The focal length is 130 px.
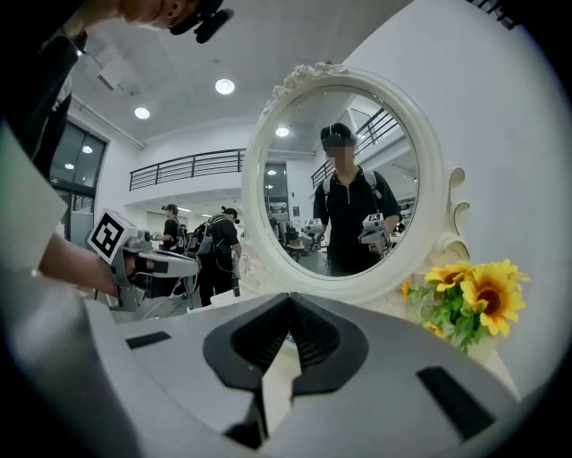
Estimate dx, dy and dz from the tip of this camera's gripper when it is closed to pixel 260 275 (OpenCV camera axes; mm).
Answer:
(-90, 106, 325)

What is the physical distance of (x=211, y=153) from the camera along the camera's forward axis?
3536 millimetres

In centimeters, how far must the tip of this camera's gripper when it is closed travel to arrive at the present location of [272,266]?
28.7

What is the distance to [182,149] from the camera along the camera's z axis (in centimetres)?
332.0

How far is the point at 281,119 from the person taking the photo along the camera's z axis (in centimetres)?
40.3

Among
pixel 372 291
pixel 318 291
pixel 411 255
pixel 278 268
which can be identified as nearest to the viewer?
pixel 411 255

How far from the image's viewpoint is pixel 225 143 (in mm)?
3618

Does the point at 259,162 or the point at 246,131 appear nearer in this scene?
the point at 259,162

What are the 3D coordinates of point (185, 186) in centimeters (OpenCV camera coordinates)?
(-320.0, -127.7, 346.1)

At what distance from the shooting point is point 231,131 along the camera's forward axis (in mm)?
3605

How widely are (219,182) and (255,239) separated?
13.112 ft

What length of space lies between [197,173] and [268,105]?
437.4cm

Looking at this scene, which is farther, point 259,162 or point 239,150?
point 239,150

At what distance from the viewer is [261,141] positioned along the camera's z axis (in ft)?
1.40

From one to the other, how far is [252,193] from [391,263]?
0.44 meters

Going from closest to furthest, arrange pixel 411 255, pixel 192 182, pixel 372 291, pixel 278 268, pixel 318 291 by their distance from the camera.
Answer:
pixel 411 255 < pixel 372 291 < pixel 318 291 < pixel 278 268 < pixel 192 182

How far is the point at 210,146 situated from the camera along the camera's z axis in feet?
11.55

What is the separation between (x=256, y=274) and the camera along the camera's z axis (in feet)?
1.41

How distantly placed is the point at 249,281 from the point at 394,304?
0.43 metres

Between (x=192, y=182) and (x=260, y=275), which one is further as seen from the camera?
(x=192, y=182)

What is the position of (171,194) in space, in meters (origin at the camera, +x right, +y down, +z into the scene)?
(-3.700, -1.048, 3.369)

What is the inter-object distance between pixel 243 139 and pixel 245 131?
0.990 feet

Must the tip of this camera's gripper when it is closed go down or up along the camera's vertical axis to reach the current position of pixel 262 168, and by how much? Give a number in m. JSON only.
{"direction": "up", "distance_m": 0.269}

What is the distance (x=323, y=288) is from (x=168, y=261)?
0.31 metres

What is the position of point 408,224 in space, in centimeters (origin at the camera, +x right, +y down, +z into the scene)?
(24.1, -0.8, 22.2)

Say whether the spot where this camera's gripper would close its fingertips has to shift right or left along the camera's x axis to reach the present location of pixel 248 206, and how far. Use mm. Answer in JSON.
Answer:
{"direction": "left", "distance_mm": 133}

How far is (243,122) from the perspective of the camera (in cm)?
363.1
